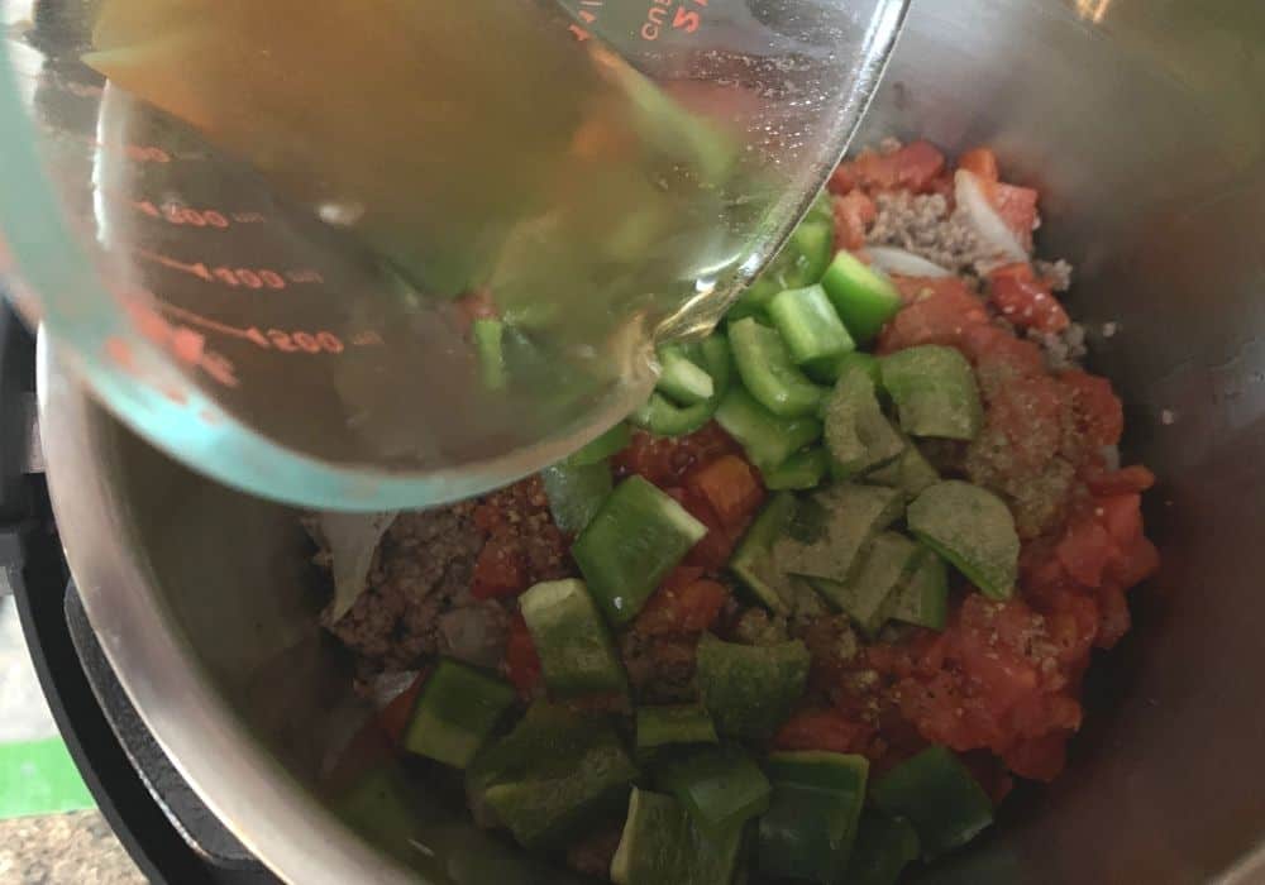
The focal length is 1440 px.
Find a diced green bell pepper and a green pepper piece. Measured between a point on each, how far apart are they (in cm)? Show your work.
Diced green bell pepper: pixel (552, 775), depth: about 30.2 cm
Green pepper piece: pixel (564, 793), depth: about 29.9 cm
Offset in the image plane: about 0.4 cm
Depth offset = 30.2 - 29.9 = 0.3 cm
Total distance = sqrt(offset in the image plane^2 + depth offset^2) = sqrt(0.4^2 + 0.3^2) = 0.5 cm
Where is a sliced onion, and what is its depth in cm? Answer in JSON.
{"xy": [348, 553], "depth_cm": 32.7}
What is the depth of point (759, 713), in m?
0.314
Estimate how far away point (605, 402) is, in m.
0.271
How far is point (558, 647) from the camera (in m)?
0.315
